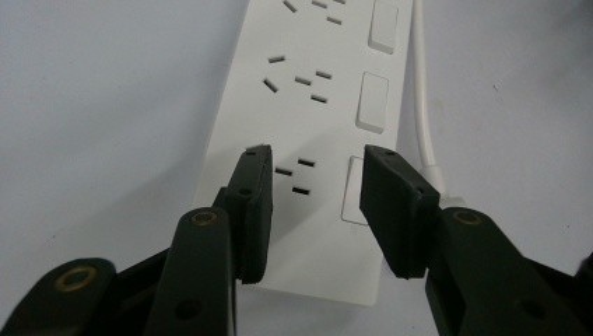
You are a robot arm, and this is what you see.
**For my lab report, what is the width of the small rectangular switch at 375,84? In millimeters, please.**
roughly 13 mm

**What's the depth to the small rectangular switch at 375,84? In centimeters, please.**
roughly 14.9 cm

